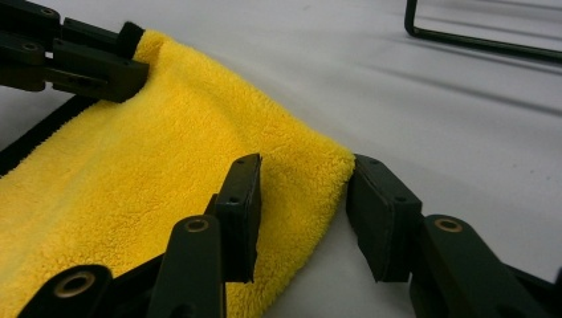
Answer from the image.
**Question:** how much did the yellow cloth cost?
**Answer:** Can't tell the cloth's price from a photo.

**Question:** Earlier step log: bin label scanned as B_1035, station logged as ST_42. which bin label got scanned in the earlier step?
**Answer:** The scanned bin label was B_1035.

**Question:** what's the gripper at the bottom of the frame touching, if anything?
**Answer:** It has a corner of the yellow cloth between its fingers.

**Question:** How far from the camera would you say the surface at (x=263, y=69) is in inches? Leave out the unit.
**Answer:** 6.1

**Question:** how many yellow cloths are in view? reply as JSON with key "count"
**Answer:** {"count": 1}

